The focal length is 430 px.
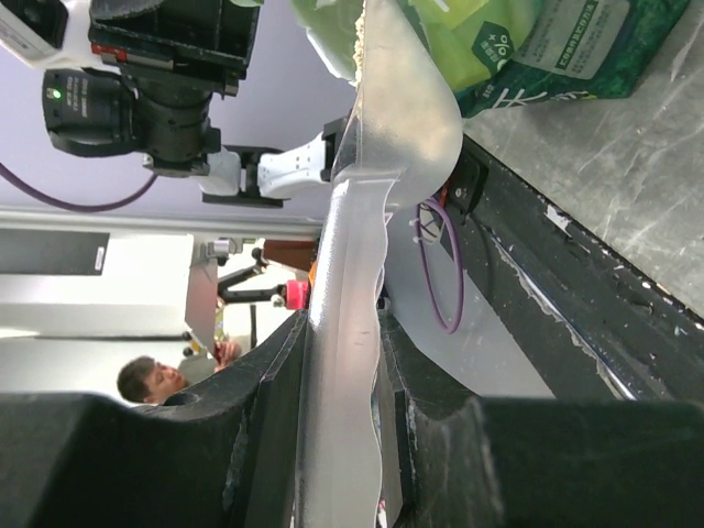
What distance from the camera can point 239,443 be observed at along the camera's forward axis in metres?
0.059

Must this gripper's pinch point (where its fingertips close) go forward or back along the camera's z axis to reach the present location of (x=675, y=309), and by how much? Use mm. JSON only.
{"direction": "forward", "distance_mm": 94}

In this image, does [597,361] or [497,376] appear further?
[497,376]

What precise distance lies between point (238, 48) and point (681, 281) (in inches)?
12.46

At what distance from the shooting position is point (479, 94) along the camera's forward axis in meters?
0.297

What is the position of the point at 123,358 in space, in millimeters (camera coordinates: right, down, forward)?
(-1776, 723, 3224)

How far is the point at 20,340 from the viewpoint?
3.175 m

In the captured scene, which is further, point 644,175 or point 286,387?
point 644,175

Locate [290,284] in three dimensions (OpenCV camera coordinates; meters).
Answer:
(-0.230, 0.075, 1.441)

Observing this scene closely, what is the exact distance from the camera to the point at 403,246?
663mm

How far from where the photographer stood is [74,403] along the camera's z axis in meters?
0.033

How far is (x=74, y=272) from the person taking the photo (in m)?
0.863

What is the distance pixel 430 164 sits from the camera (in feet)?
0.537

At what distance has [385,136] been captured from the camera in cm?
16.0

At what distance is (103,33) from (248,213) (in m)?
0.550

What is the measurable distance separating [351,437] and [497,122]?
39.0 centimetres

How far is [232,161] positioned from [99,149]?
0.874 ft

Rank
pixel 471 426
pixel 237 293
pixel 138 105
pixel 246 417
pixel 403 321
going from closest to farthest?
1. pixel 471 426
2. pixel 246 417
3. pixel 138 105
4. pixel 403 321
5. pixel 237 293

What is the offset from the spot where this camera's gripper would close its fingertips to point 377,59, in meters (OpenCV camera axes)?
(0.012, -0.094, 0.012)

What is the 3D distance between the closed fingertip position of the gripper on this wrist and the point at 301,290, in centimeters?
131.3

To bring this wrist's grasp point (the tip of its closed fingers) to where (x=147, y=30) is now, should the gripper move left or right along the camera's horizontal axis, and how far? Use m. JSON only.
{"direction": "left", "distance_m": 0.133}

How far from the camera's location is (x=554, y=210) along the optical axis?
344 millimetres

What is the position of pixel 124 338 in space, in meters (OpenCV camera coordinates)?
(-1.854, 0.602, 3.382)

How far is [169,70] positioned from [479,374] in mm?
381

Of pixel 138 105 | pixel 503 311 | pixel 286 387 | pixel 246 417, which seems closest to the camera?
pixel 246 417

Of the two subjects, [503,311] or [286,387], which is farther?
[503,311]

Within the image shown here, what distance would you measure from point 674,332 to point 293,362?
241 mm
